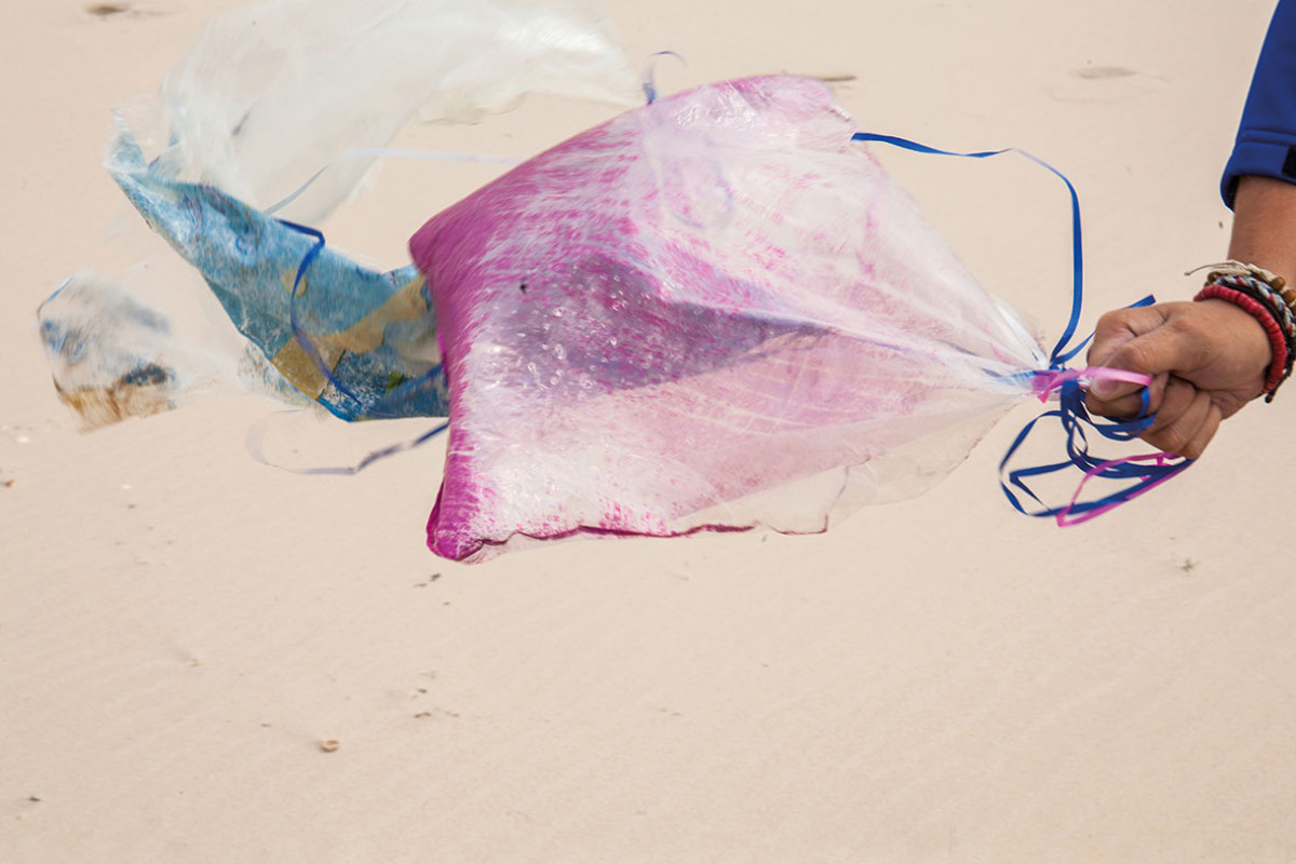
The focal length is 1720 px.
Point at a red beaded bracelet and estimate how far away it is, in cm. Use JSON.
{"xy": [1264, 323], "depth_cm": 91.1}
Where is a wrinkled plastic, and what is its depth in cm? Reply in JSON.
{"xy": [701, 332], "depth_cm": 96.6}
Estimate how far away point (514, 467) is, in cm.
92.6
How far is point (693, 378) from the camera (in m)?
0.978
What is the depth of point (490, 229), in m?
0.990
